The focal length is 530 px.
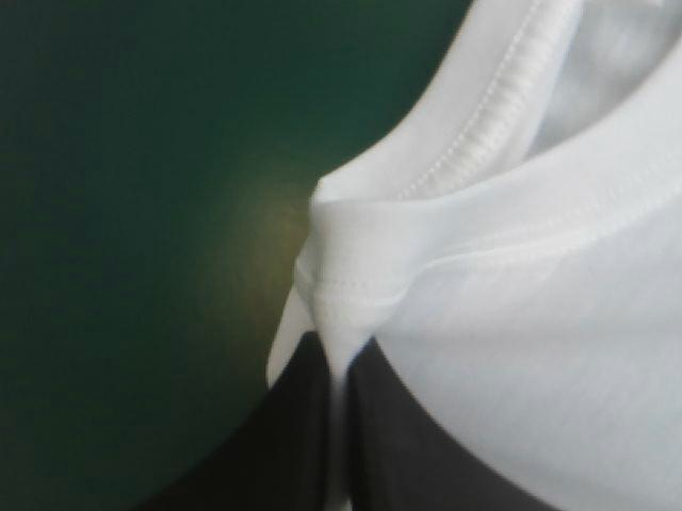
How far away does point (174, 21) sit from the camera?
0.523 feet

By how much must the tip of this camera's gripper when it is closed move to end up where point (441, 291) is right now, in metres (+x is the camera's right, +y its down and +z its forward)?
(0.025, -0.016, 0.015)

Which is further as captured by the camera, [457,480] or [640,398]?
[640,398]

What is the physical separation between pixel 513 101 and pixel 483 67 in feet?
0.040

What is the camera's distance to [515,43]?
138 mm

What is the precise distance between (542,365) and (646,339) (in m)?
0.025

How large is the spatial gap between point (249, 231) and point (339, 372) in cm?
6.3

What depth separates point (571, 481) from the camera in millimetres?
131

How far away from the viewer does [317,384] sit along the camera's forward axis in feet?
0.297

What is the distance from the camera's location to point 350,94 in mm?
145

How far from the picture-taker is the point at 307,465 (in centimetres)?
6.8

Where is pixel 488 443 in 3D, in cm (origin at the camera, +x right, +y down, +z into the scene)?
(3.8, 5.4, 13.5)

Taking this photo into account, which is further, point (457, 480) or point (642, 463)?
point (642, 463)

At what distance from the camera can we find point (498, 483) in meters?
0.064

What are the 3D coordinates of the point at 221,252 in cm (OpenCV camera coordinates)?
(-3.4, 0.7, 15.4)

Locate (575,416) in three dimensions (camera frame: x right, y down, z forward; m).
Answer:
(0.059, 0.046, 0.131)

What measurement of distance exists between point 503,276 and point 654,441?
52mm

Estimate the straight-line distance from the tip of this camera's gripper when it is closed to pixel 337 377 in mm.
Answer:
20

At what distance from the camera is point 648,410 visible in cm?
12.8

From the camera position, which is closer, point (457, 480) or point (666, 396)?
point (457, 480)

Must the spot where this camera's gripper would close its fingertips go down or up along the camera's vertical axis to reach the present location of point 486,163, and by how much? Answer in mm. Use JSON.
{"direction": "up", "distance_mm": 49}

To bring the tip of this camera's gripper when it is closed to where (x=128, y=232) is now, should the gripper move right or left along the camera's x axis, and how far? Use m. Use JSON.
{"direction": "left", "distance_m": 0.065}

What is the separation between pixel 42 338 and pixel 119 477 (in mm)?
50

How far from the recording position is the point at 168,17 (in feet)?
0.525
